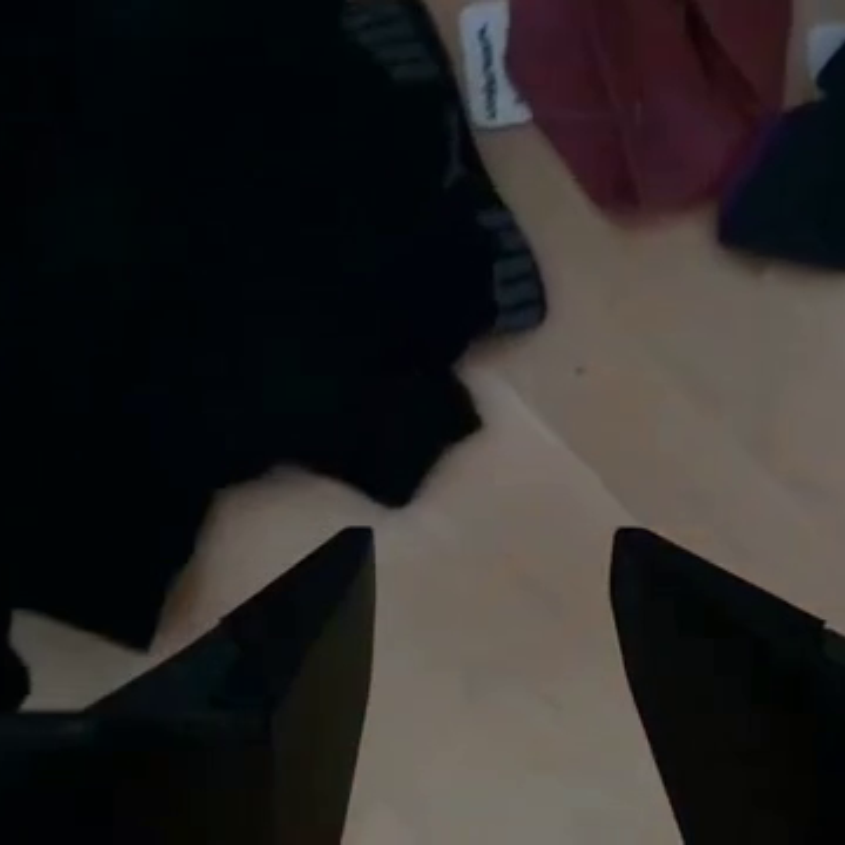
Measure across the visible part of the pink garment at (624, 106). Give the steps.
Actual size ≈ 8.4 cm
Opposite edges: (531, 106), (780, 106)
Apparent size = 780 - 531 = 249 px
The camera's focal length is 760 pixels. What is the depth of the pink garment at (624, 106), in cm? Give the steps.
Distance = focal length * actual size / apparent size = 760 * 8.4 / 249 = 25.6 cm
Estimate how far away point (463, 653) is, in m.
0.263
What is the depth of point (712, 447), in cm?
25.8
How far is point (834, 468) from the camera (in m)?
0.251
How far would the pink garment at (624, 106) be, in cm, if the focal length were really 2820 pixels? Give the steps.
Distance = focal length * actual size / apparent size = 2820 * 8.4 / 249 = 95.1 cm
